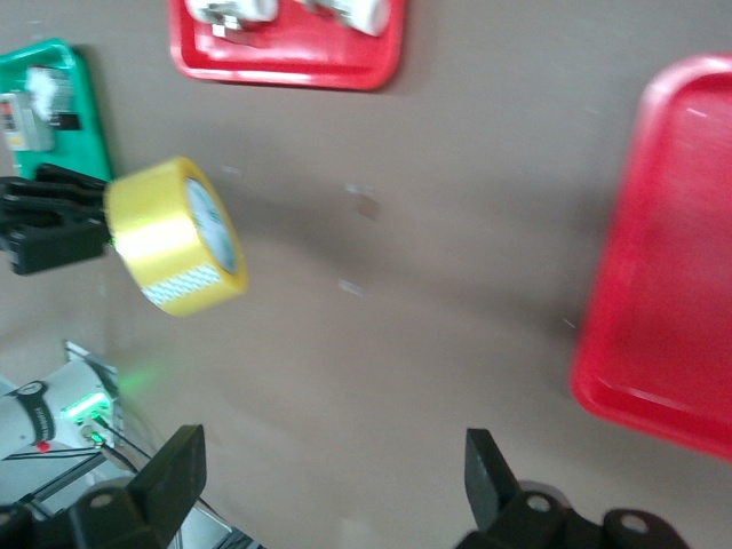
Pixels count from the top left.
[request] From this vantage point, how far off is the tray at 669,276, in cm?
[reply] 40.4
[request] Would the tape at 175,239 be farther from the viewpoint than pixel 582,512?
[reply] no
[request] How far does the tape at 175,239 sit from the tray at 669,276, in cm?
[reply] 41.6
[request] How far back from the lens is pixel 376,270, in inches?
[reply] 22.1
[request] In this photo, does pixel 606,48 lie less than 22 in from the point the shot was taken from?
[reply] yes
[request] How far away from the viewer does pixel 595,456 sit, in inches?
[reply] 19.3
